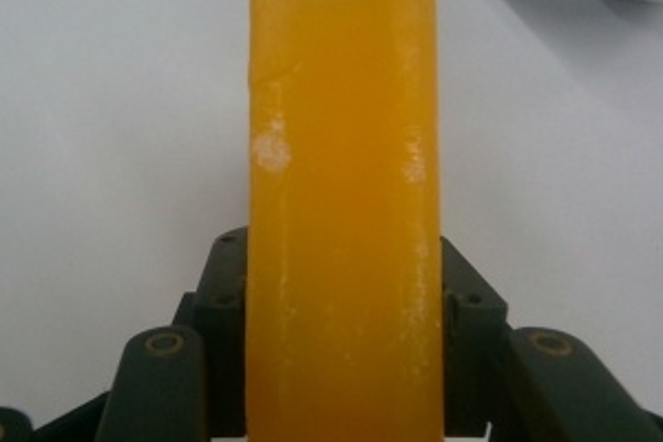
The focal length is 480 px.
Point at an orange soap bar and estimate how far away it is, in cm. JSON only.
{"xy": [343, 343], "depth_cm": 7.1}
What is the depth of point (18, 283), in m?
0.169
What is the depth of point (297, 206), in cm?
7.3
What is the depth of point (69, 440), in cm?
6.5
